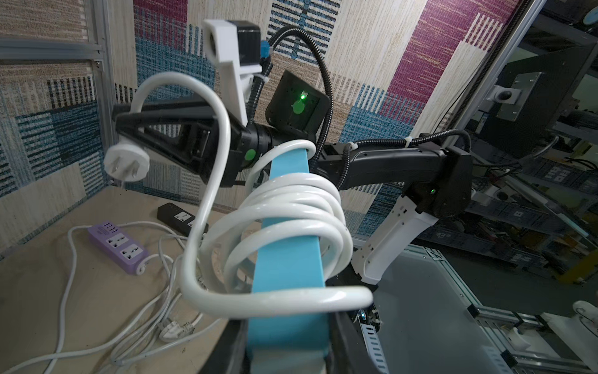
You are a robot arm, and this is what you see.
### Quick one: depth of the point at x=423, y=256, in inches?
Somewhere near 35.7 inches.

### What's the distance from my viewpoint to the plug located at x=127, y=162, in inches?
It's about 7.2 inches away.

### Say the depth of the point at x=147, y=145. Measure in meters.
Looks like 0.187 meters.

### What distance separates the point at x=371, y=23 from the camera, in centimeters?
Its depth is about 53.9 centimeters.

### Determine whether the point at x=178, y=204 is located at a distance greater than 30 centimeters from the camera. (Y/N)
Y

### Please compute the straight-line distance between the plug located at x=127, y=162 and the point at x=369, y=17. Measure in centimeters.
Roughly 61.5 centimeters.

